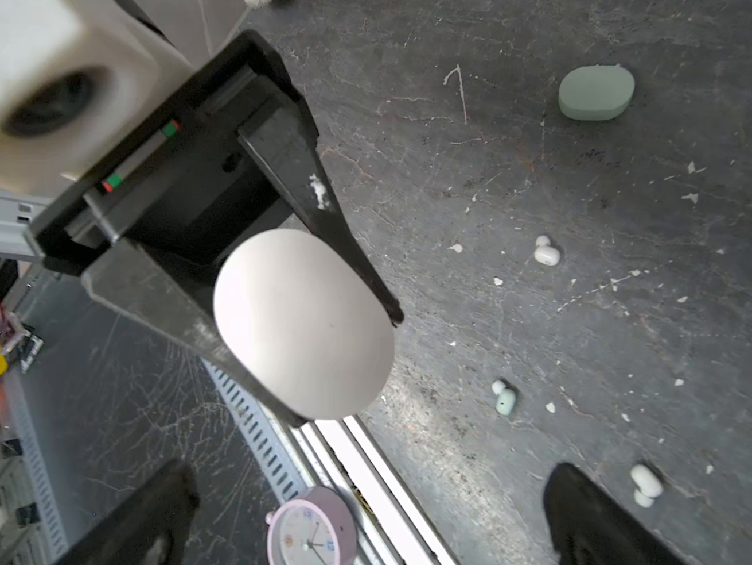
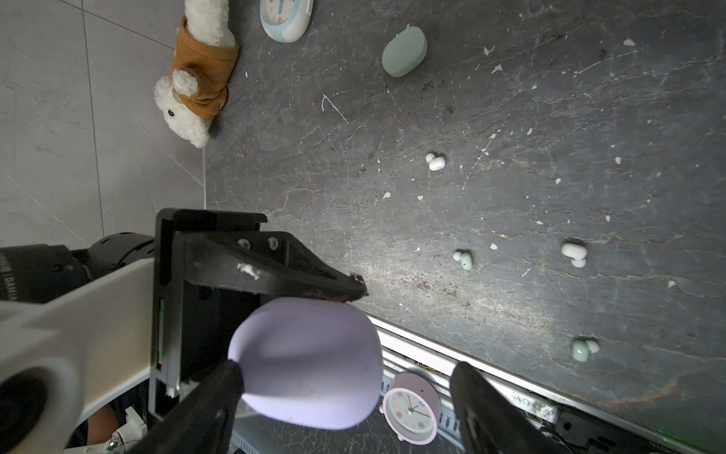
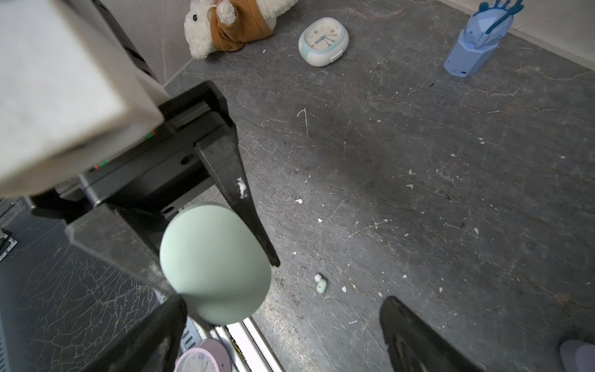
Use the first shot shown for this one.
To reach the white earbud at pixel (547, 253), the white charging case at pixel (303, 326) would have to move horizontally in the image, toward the right.
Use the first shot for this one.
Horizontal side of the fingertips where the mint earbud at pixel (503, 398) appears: right
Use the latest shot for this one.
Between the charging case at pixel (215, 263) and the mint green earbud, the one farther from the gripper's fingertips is the mint green earbud.
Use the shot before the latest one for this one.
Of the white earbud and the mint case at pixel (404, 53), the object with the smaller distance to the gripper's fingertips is the white earbud.
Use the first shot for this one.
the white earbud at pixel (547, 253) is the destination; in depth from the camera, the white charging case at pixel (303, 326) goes farther
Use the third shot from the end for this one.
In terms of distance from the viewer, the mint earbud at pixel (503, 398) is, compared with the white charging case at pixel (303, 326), farther.
